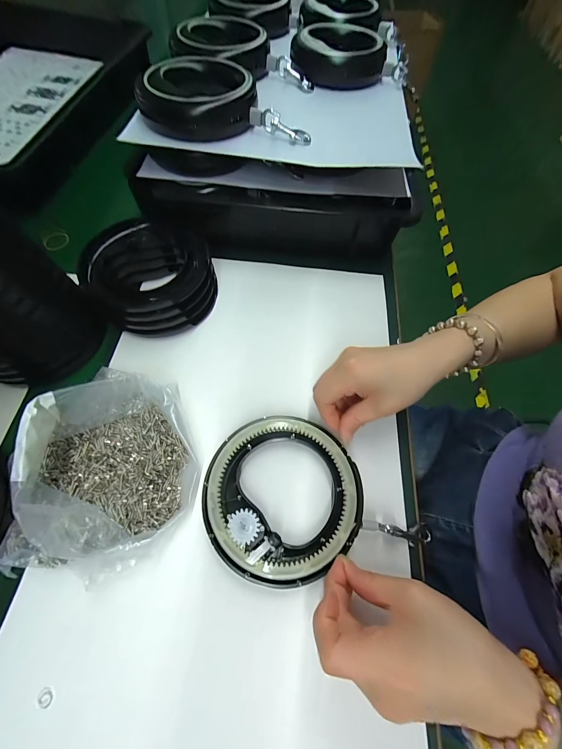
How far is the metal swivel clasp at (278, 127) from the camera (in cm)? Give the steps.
Edges: (262, 112), (310, 144)
Real size ≈ 6.5 cm
Size in pixels = √((310 - 262)² + (144 - 112)²) = 58 px
Focal length ≈ 290 px
Depth = focal length × real size / size in pixels = 290 × 6.5 / 58 = 32.5 cm
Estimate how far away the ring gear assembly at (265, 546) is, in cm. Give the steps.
Edges: (282, 416), (282, 587)
Real size ≈ 14.6 cm
Size in pixels = 587 - 416 = 171 px
Depth = focal length × real size / size in pixels = 290 × 14.6 / 171 = 24.8 cm
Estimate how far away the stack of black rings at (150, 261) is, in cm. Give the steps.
Edges: (78, 278), (217, 278)
Real size ≈ 15.5 cm
Size in pixels = 217 - 78 = 139 px
Depth = focal length × real size / size in pixels = 290 × 15.5 / 139 = 32.3 cm
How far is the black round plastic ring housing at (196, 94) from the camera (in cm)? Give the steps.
Edges: (135, 98), (257, 98)
Real size ≈ 13.8 cm
Size in pixels = 257 - 135 = 122 px
Depth = focal length × real size / size in pixels = 290 × 13.8 / 122 = 32.8 cm
